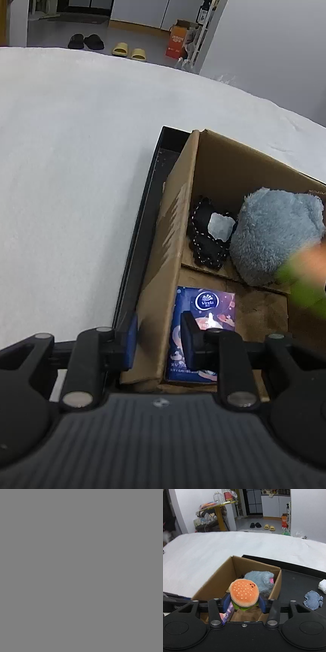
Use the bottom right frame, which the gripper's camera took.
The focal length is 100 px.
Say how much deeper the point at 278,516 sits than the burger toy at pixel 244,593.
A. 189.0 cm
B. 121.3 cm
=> A
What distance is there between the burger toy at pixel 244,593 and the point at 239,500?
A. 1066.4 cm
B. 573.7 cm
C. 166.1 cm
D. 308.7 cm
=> D
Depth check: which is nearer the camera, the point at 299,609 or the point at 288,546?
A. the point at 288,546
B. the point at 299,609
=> B
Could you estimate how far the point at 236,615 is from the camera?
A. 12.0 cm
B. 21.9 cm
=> B
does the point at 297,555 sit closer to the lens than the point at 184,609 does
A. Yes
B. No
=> B
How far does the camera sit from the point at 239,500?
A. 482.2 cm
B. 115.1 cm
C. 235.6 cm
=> C
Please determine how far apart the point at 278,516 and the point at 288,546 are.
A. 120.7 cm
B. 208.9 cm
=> B
